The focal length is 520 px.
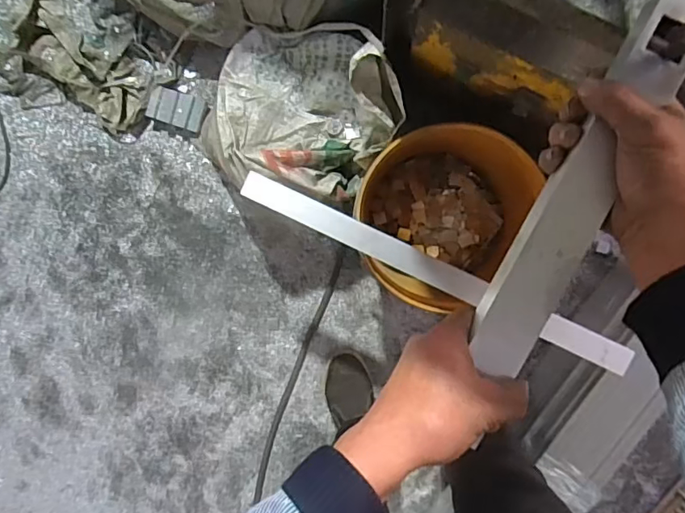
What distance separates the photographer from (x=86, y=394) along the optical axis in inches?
47.39

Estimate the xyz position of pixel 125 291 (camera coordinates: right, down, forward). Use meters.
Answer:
(-0.501, 0.080, 1.190)

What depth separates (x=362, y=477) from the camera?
0.326 m

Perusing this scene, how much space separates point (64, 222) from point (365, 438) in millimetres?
1080

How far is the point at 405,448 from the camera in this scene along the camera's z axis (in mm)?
338

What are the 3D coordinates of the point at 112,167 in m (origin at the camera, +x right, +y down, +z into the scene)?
(-0.525, -0.204, 1.164)

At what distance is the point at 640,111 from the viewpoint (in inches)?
13.25

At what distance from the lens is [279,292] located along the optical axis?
1177 millimetres

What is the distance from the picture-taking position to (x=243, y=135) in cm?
91.0

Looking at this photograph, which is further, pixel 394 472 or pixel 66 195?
pixel 66 195

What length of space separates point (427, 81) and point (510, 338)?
93.4cm

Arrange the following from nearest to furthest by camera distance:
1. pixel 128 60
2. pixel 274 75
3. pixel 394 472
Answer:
pixel 394 472
pixel 274 75
pixel 128 60

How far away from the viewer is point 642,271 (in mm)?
356

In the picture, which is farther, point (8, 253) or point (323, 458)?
point (8, 253)

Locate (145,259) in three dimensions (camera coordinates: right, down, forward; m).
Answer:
(-0.453, 0.006, 1.185)

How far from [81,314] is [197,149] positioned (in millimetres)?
469

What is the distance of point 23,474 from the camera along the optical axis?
4.010 ft

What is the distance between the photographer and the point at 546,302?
0.382 meters

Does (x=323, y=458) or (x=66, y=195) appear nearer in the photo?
(x=323, y=458)

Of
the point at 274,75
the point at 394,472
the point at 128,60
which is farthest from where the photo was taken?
the point at 128,60

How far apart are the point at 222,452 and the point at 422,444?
98.2 cm

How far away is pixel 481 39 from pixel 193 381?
3.084ft

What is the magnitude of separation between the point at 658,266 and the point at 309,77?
2.320ft
